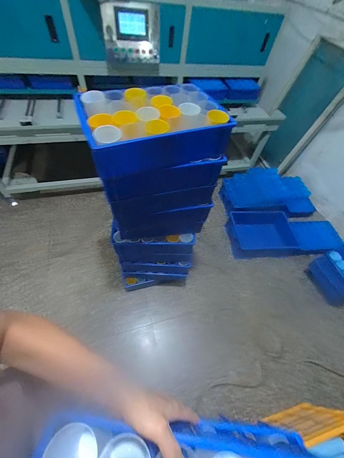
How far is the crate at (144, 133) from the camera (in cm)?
60.1
